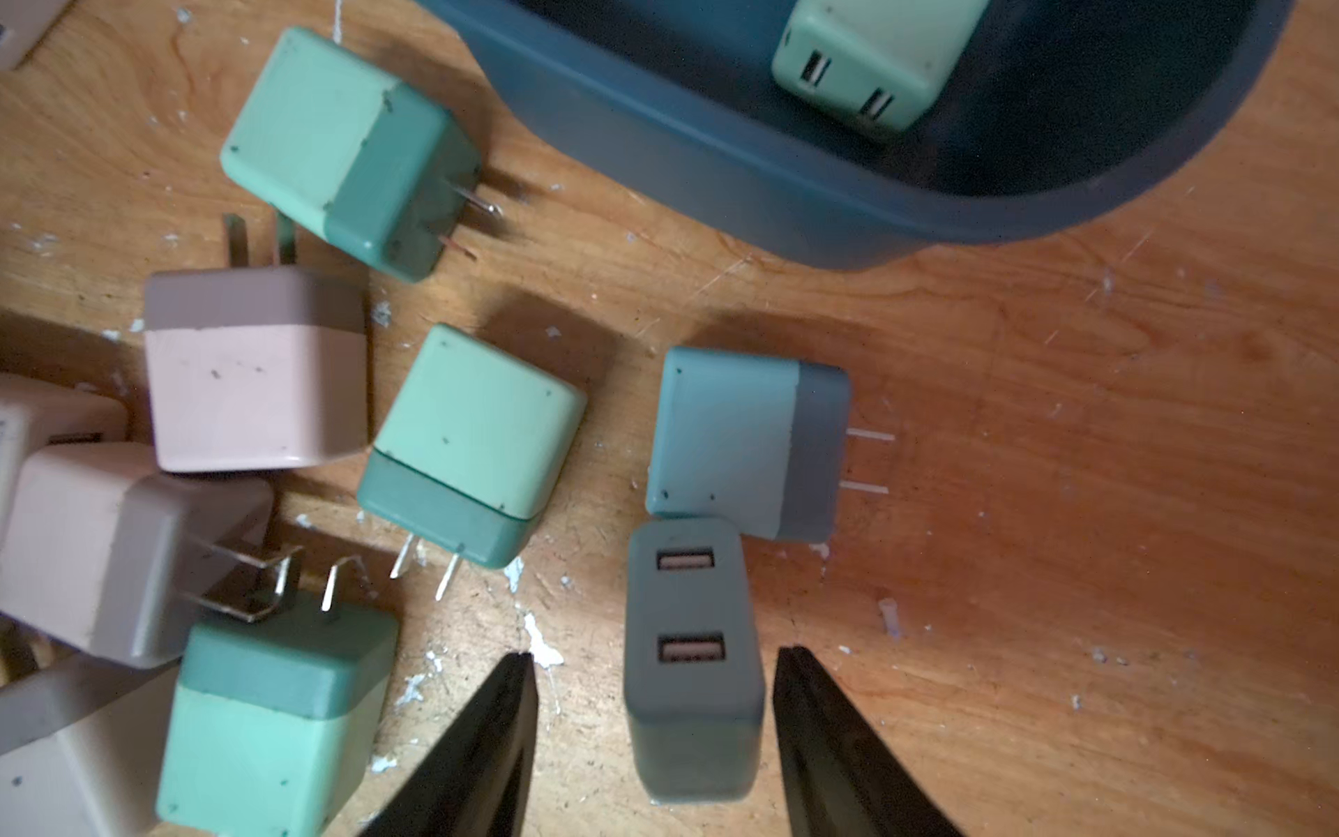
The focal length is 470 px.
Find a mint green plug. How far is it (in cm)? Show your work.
Position in the image: (341, 146)
Endpoints: (313, 231), (397, 78)
Size in the image = √((397 − 313)² + (231 − 78)²) = 175 px
True size ≈ 3.9 cm
Depth = focal length × true size / size in the image = 470 × 3.9 / 175 = 10.5 cm
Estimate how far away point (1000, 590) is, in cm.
13.9
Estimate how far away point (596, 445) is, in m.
0.139
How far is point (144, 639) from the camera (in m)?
0.109
